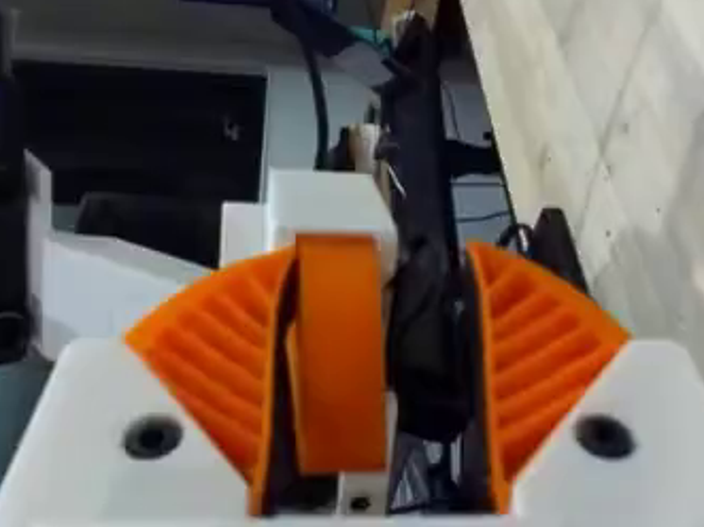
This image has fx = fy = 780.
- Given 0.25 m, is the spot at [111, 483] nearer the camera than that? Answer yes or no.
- Yes.
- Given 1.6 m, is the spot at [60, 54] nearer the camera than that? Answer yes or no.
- No.
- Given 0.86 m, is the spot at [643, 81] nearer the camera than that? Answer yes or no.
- Yes.
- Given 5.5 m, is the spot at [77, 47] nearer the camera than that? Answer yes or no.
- Yes.
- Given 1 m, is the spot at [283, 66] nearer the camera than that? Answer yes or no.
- No.
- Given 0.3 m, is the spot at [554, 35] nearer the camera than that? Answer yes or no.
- No.
